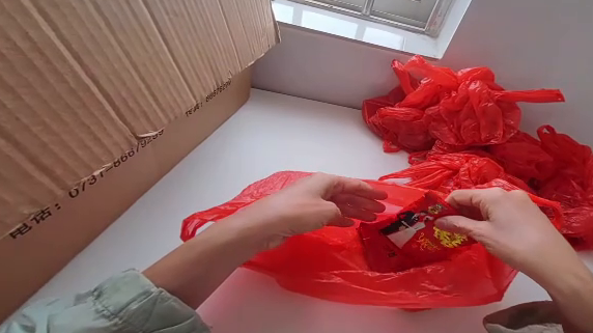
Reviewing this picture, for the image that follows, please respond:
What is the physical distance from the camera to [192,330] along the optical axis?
231 millimetres

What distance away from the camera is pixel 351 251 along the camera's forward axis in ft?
1.145

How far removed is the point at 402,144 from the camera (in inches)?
19.16

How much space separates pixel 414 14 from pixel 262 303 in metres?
0.680

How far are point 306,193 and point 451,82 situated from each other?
1.010ft

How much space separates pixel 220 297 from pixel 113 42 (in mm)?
241

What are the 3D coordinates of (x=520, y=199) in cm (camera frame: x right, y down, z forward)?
(17.0, 3.8, 22.4)

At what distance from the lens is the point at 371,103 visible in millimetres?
517

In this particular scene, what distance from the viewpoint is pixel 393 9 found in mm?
639

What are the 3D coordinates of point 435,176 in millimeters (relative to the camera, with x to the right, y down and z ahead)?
(177, 21, 402)

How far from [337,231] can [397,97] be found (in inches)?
12.00

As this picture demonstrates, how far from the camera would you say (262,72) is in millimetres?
594

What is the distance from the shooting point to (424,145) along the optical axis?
1.561 ft

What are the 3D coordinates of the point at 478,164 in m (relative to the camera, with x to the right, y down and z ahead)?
(0.227, 0.000, 0.376)

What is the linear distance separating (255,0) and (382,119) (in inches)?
10.39

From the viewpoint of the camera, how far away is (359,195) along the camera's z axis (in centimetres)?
32.0

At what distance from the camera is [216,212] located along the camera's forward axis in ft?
0.925
